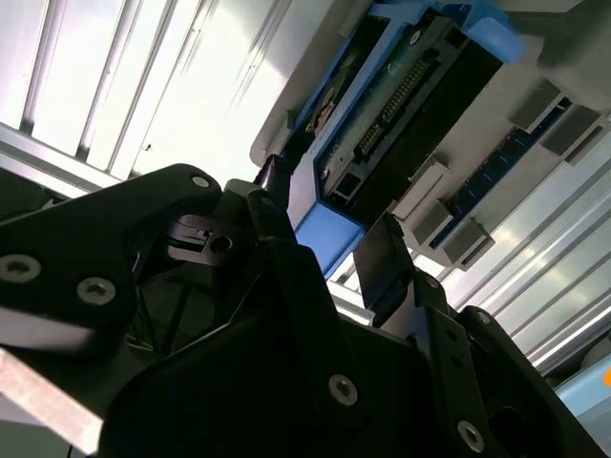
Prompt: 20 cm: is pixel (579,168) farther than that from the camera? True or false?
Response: true

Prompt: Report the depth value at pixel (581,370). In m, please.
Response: Around 0.384 m.

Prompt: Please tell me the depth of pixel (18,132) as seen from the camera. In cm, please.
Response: Looks like 27.1 cm.

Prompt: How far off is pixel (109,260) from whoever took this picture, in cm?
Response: Pixel (109,260) sits about 6.8 cm away.

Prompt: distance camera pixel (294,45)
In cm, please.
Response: It's about 24.9 cm away.

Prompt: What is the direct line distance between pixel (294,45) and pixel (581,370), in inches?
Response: Around 16.5 in, point to point.

